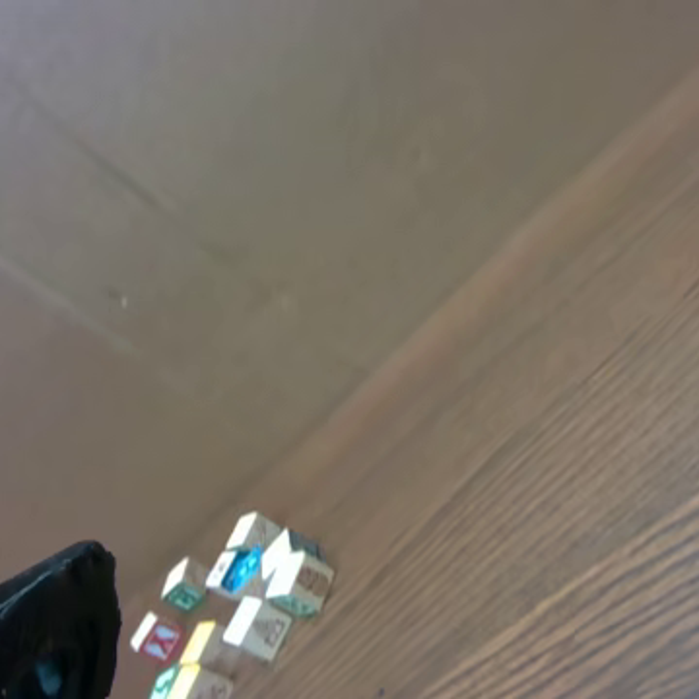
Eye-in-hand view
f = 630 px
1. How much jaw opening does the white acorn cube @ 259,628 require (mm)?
Approximately 39 mm.
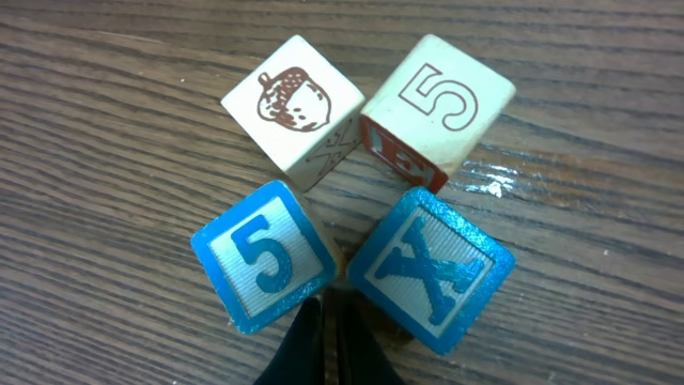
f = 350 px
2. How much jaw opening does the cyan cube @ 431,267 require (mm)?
Approximately 31 mm.
